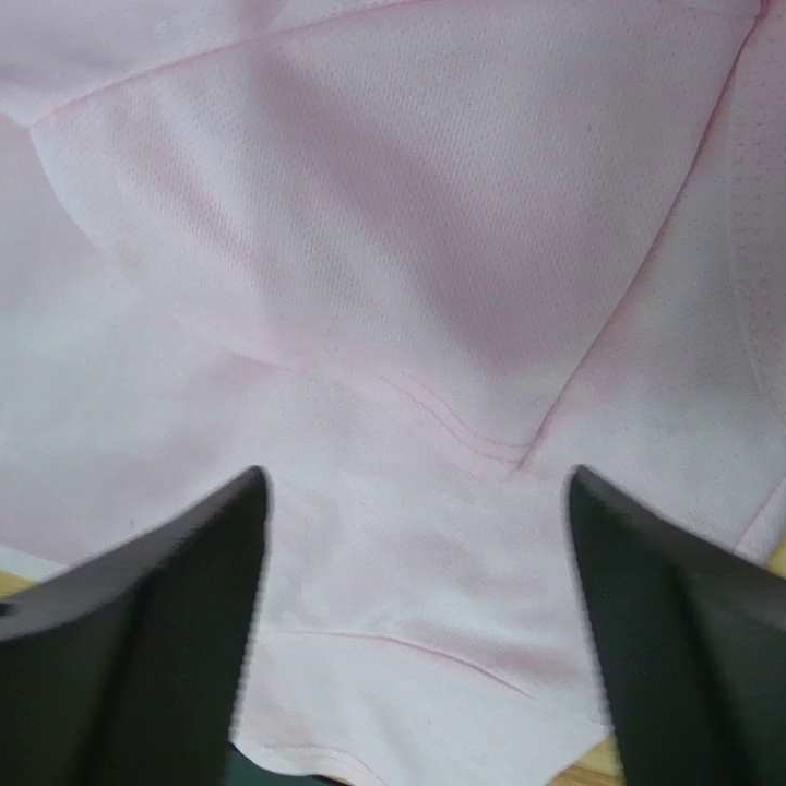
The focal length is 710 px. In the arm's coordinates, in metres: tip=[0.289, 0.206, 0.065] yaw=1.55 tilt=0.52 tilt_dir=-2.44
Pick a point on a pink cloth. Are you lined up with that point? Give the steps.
Pink cloth: at (364, 243)
Spot straight below the gripper: (495, 362)
Gap right in the image ≈ -0.038 m
Gap up in the image ≈ 0.030 m
Image right, in the arm's axes = (cos(yaw), sin(yaw)) = (cos(1.55), sin(1.55)) = (0.021, 1.000)
Image up, in the arm's axes = (-sin(yaw), cos(yaw)) = (-1.000, 0.021)
Move = gap right × image right + gap up × image up = -0.038 × (0.021, 1.000) + 0.030 × (-1.000, 0.021) = (-0.031, -0.037) m
New position = tip + move = (0.289, 0.206) + (-0.031, -0.037) = (0.258, 0.169) m
Length of the move = √((-0.031)² + (-0.037)²) = 0.048 m
Lined up (within 0.02 m)? 0.048 ≥ 0.02, so no
